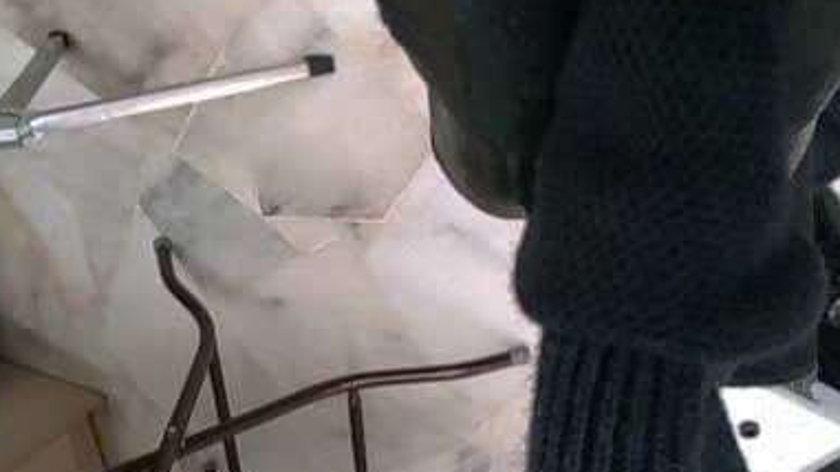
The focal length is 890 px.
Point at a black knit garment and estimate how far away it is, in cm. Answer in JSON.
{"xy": [666, 256], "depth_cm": 6.1}
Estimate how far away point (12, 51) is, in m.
1.217
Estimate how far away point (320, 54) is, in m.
1.036
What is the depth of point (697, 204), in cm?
6.0
